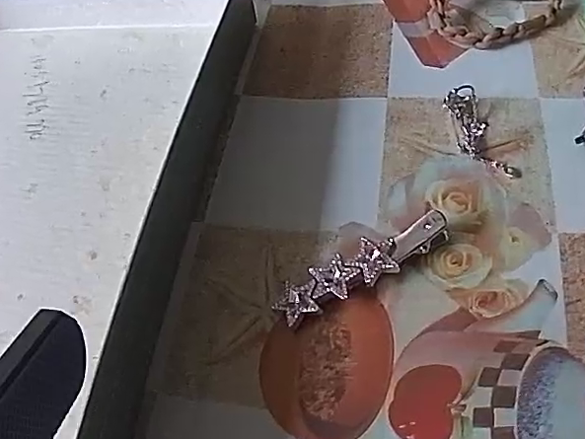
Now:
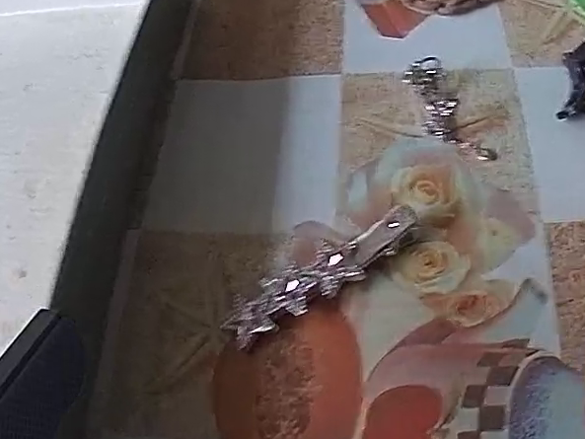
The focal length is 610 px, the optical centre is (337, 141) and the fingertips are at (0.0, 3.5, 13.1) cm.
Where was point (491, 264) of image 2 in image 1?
[510, 266]
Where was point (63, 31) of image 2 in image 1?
[135, 46]
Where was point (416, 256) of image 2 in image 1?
[445, 255]
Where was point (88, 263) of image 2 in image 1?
[158, 250]
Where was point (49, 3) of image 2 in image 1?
[122, 20]
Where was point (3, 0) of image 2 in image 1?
[77, 14]
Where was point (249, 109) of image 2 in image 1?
[303, 124]
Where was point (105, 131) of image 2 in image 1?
[177, 138]
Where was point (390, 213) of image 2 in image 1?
[424, 217]
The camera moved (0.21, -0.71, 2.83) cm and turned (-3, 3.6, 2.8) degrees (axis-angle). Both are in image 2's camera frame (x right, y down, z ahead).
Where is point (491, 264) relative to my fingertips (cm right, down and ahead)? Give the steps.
Same point in image 1: (510, 266)
Lens distortion: small
Corrected for the turn = (510, 266) rotated by (3, -3.6, -2.8) degrees = (473, 224)
Disparity in y = 224 - 264 = -40 px
Pixels from centre = 224 - 141 = 83 px
Depth = (focal length * move down - pixels from centre * move ahead) / disparity = (610 * (-0.71) - 83 * 2.83) / (-40) = (-433.1 - 234.89) / (-40) = -667.99 / (-40) = 16.7 cm
Right of the camera ≈ 4.4 cm
Down from the camera ≈ 3.5 cm
From the fingertips = (right, down, depth) - fingertips = (4.4, 3.5, 16.7) - (0.0, 3.5, 13.1) = (4.4, 0.0, 3.6) cm
Between the fingers? no
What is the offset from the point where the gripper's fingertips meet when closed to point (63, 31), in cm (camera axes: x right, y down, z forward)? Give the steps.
Same point in image 1: (135, 46)
Lens distortion: too large to triangulate
Estimated depth ≈ 25.0 cm
Right of the camera ≈ -12.2 cm
Down from the camera ≈ -4.9 cm
From the fingertips = (right, down, depth) - fingertips = (-12.2, -4.9, 25.0) - (0.0, 3.5, 13.1) = (-12.2, -8.4, 11.9) cm
Between the fingers? no
